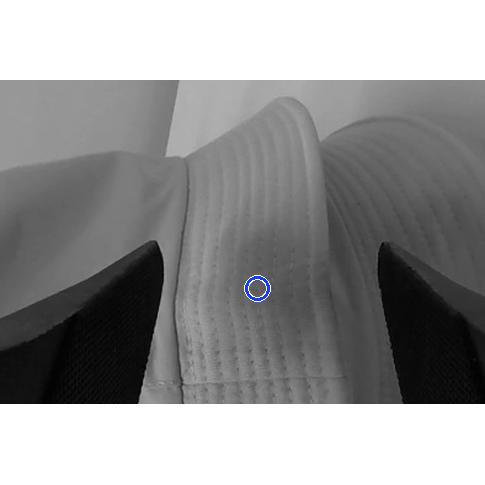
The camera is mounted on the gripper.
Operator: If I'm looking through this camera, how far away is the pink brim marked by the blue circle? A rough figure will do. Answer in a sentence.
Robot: The pink brim marked by the blue circle lies at roughly 6 in from the camera.
